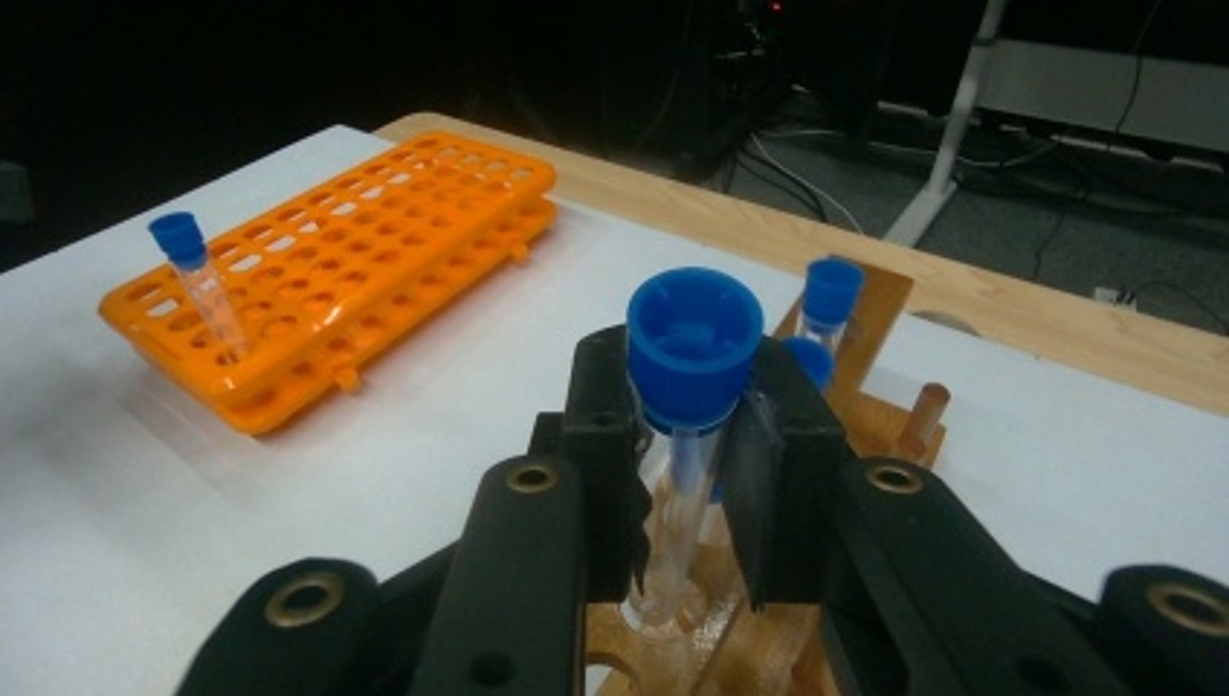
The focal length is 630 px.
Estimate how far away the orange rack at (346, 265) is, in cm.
34.4
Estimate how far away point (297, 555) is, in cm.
26.6
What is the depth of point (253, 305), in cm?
32.1
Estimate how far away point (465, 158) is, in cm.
43.5
